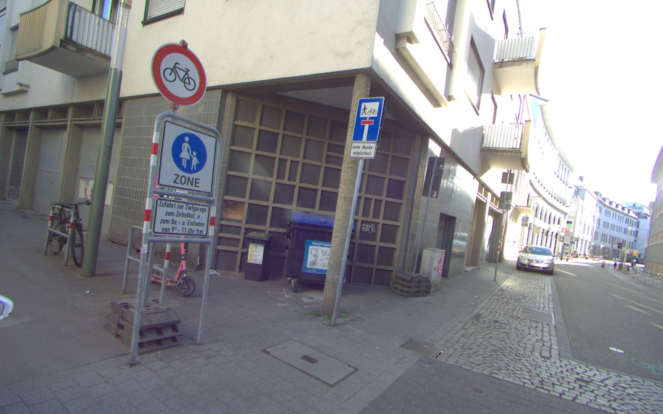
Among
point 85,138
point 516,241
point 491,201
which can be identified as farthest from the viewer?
point 516,241

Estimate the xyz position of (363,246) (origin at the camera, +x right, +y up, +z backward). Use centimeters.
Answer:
(69, -66, -772)

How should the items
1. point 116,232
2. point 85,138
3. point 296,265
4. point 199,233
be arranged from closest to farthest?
point 199,233 < point 296,265 < point 116,232 < point 85,138

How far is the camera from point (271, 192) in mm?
7267

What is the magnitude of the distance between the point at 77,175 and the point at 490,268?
1762 centimetres

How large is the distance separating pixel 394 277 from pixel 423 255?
112 centimetres

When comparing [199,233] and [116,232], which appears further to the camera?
[116,232]

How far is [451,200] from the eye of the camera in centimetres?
1013

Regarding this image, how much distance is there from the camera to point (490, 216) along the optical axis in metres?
19.5

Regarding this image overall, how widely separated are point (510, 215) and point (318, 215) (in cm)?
2164

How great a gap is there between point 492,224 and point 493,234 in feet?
5.12

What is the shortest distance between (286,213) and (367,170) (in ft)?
6.65

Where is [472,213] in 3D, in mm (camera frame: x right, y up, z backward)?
(5323, 100, -12991)

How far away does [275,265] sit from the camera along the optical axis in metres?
7.32

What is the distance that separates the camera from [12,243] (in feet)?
23.6

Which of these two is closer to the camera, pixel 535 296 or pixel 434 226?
pixel 434 226

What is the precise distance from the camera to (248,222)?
7185 millimetres

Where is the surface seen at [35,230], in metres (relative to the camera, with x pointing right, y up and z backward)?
(-7.99, -0.36, -9.16)

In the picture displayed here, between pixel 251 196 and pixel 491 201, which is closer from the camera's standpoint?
pixel 251 196

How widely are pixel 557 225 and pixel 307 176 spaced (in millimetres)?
60181

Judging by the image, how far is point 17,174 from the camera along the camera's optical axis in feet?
48.2

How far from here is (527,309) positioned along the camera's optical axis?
26.3ft

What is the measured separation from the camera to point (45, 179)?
1278cm
